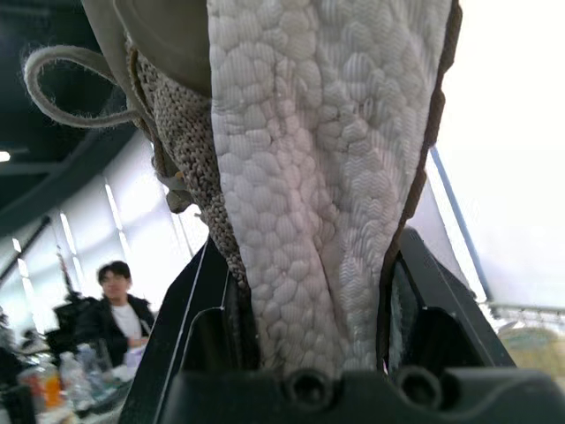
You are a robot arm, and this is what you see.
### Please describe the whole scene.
A dark gripper holds up a shoe-like item with a white, bumpy surface, brownish edges and a cord loop. Behind it is a bright room with large pale windows or panels. On the left, a person in a dark jacket and white top is near a surface cluttered with bottles.

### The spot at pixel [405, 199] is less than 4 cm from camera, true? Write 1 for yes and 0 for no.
0

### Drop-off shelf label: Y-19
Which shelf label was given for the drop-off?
The drop-off shelf label is Y-19.

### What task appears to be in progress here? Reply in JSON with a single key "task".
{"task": "holding up a shoe-like item with a gripper"}

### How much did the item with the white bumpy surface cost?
The photo doesn't show its price, so I can't tell.

